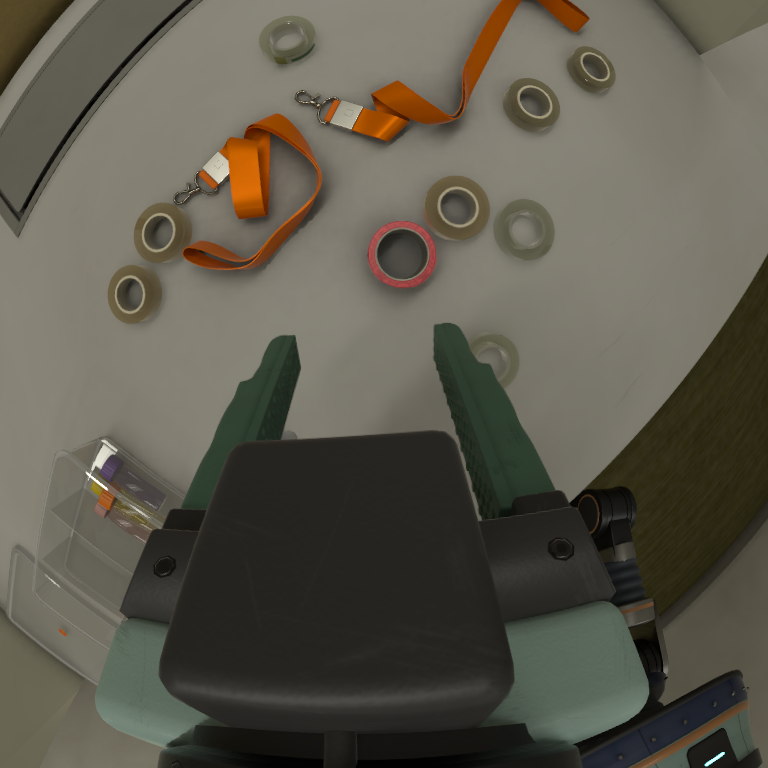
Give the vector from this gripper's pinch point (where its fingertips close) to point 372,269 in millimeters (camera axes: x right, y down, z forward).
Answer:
(1, -55, 69)

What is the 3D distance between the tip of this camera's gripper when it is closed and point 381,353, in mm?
109

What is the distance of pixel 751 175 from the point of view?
242 millimetres

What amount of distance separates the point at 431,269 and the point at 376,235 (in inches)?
1.60

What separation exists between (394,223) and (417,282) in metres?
0.040

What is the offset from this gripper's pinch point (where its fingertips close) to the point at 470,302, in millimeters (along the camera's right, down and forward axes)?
(69, -42, 102)

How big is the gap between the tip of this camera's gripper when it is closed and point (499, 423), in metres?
0.081

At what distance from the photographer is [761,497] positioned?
136.6 cm

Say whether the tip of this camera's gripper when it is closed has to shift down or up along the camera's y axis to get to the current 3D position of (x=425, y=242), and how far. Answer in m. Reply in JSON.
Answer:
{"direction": "up", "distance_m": 0.072}

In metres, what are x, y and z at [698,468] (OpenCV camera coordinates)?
(1.318, 0.354, 1.245)

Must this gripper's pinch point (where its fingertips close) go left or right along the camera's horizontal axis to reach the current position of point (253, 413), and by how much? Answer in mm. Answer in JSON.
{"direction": "left", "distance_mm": 31}

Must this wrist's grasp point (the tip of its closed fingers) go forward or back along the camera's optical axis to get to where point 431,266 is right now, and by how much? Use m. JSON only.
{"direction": "forward", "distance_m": 0.071}

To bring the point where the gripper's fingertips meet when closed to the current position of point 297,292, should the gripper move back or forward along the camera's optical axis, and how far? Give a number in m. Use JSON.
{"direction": "forward", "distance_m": 0.093}

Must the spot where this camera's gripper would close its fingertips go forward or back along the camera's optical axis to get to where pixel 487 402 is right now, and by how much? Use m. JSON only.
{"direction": "back", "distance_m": 0.058}

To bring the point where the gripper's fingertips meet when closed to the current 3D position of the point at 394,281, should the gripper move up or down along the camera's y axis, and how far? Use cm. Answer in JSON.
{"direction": "up", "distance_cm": 4.8}

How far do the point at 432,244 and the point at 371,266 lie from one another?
0.041 metres

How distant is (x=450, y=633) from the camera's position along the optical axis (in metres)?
0.027

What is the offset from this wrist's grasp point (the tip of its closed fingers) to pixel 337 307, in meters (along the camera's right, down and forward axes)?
(-0.024, -0.037, 0.098)

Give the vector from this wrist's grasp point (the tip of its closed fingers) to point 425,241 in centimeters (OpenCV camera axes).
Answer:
(3.4, -7.3, 6.6)

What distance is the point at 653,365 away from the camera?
0.292m
